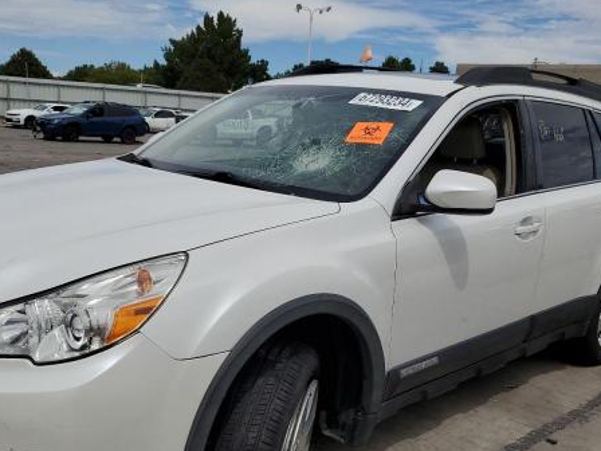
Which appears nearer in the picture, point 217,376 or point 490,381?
point 217,376

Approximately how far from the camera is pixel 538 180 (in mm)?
3882

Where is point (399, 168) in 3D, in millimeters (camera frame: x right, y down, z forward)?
(397, -229, 3012)

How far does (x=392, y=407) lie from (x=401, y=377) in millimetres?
131

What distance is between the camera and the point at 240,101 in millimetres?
4016

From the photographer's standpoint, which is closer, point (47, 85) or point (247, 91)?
point (247, 91)

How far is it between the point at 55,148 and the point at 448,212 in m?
22.5

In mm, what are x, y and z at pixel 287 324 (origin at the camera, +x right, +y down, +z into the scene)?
(-42, 324, 2399)

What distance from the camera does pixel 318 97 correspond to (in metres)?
3.65

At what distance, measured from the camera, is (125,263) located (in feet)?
7.01

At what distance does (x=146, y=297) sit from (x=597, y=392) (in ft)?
11.1

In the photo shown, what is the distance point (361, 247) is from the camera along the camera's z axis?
8.96 feet

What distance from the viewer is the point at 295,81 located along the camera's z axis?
399cm

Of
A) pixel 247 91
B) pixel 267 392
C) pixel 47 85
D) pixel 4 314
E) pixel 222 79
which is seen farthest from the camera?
pixel 222 79

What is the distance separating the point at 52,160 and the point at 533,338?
653 inches

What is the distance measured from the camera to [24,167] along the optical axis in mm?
16005

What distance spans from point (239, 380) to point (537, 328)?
2149mm

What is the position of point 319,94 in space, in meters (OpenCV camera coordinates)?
(0.09, -0.64, 3.67)

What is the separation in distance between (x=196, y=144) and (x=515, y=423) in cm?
224

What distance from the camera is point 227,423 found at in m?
2.32

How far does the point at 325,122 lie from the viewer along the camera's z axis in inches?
134

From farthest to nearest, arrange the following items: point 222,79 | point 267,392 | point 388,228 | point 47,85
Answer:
point 222,79 → point 47,85 → point 388,228 → point 267,392

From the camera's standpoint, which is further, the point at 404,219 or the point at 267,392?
the point at 404,219
